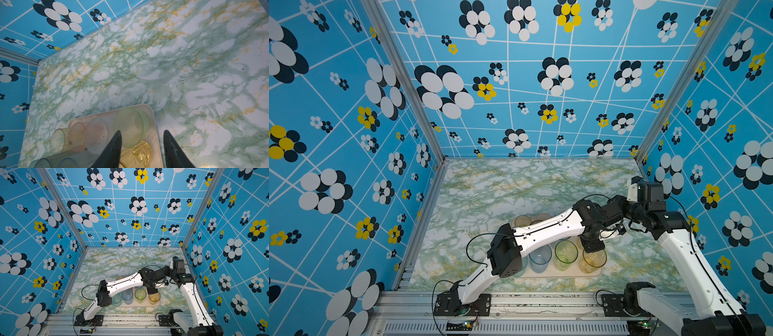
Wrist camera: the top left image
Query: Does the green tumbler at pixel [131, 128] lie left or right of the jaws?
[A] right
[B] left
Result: B
